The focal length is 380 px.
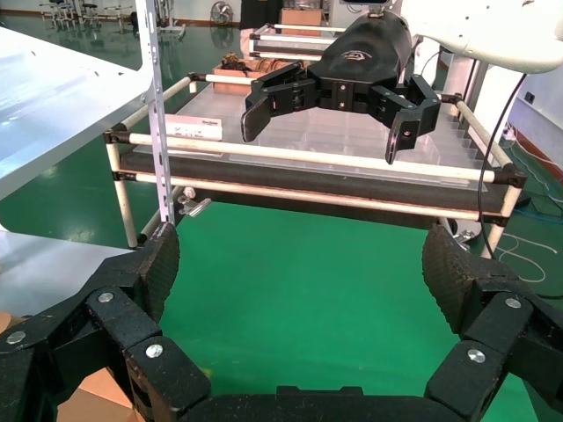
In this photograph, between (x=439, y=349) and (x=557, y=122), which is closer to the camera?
(x=439, y=349)

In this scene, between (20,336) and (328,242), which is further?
(328,242)

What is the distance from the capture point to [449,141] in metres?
1.21

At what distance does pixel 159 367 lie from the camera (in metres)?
0.08

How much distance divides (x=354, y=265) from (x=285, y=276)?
0.442 feet

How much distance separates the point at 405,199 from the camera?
94.7 cm

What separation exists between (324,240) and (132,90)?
1.474 ft

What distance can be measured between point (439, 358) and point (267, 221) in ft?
1.41

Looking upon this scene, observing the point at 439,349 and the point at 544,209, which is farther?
the point at 544,209

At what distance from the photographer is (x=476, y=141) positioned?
1.18 metres

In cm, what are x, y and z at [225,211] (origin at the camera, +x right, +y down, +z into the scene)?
(-12.5, 0.1, 85.7)

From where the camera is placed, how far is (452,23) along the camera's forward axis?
20.21 inches

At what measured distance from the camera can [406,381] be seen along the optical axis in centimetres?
52.1

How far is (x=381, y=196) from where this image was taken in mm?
960

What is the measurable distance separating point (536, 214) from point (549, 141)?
2.542ft

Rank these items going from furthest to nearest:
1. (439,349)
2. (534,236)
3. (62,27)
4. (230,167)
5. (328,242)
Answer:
1. (62,27)
2. (534,236)
3. (230,167)
4. (328,242)
5. (439,349)

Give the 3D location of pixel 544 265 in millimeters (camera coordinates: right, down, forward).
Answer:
(1326, 278, 1911)

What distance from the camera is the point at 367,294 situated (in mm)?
661

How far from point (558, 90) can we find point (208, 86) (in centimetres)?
254.3

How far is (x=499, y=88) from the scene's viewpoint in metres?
1.79

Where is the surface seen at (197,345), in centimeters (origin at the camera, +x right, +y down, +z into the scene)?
(-12.3, 19.7, 55.5)

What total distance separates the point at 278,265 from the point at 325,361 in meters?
0.22

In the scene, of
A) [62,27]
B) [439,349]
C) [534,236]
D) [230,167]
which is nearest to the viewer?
[439,349]
